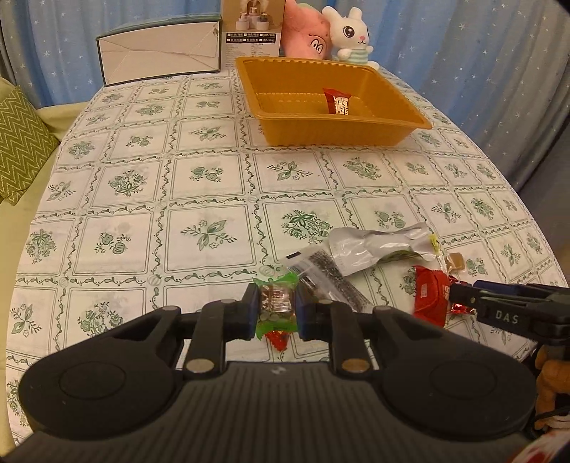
**Find the distance between the spot at pixel (x=234, y=214) and the camera.**
10.7 inches

**Find the distance between the spot at pixel (x=335, y=177) and the camera.**
12.8 inches

**Find the distance between the spot at pixel (x=69, y=230) and the camera.**
9.0 inches

**Find the distance between the spot at pixel (x=206, y=363) and the camera.**
2.4 inches

**Find the distance between the spot at pixel (x=311, y=160) and the camera.**
13.4 inches

